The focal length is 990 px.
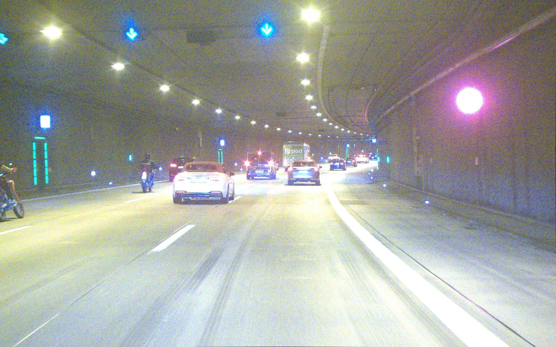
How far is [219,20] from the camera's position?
25851 millimetres

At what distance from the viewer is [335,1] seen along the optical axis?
23549 millimetres

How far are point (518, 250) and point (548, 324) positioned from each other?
24.8ft

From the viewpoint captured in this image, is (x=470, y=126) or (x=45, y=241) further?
(x=470, y=126)

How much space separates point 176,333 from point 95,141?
43350mm

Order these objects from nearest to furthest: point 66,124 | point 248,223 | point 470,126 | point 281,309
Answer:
point 281,309
point 248,223
point 470,126
point 66,124

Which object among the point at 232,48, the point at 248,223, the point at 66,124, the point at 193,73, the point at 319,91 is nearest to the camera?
the point at 248,223

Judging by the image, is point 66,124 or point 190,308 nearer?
point 190,308

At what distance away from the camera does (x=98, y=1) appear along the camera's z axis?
2368 centimetres

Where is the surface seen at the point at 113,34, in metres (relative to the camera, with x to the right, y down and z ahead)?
(-4.60, -3.81, 28.10)

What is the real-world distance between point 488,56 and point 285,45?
884cm

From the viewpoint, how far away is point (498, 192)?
2573cm

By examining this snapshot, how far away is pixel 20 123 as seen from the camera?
126 feet

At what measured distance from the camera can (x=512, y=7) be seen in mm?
22562

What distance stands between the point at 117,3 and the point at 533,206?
10.8 meters

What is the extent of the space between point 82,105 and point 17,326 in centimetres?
4057

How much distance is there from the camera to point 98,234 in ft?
61.9

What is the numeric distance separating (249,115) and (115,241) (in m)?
61.5

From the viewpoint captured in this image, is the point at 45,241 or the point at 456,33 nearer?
the point at 45,241

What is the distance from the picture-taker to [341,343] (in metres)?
8.23

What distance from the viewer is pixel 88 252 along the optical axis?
616 inches

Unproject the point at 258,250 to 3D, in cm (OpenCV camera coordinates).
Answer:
(-28, 130, 1602)

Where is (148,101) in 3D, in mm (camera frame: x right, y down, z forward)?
(-7607, -4095, 59156)
